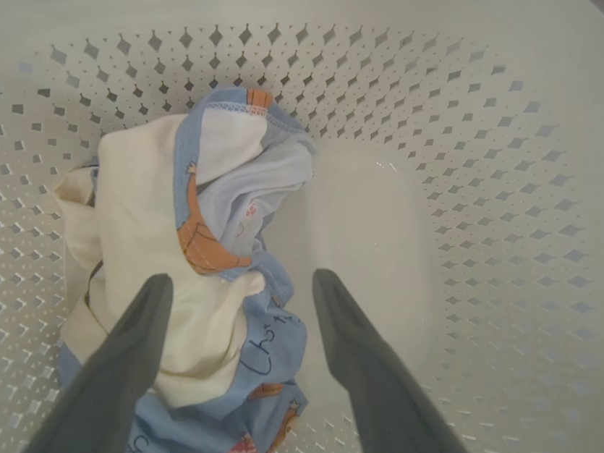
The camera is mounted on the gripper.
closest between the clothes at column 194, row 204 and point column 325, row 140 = the clothes at column 194, row 204
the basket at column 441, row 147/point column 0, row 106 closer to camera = point column 0, row 106
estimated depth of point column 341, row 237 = 27.4 cm
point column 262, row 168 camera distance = 20.0 cm
